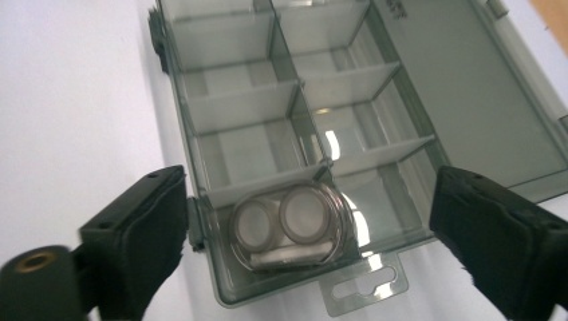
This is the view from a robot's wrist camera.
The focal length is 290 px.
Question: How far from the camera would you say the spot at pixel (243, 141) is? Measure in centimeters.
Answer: About 18.6cm

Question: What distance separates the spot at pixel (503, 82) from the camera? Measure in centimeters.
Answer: About 22.5cm

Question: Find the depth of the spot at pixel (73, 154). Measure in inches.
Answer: About 6.7in

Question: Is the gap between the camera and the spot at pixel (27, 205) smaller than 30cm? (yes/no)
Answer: Yes

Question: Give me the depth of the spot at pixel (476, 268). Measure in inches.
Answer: About 2.9in

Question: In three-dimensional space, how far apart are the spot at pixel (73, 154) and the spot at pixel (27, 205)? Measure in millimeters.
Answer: About 35mm

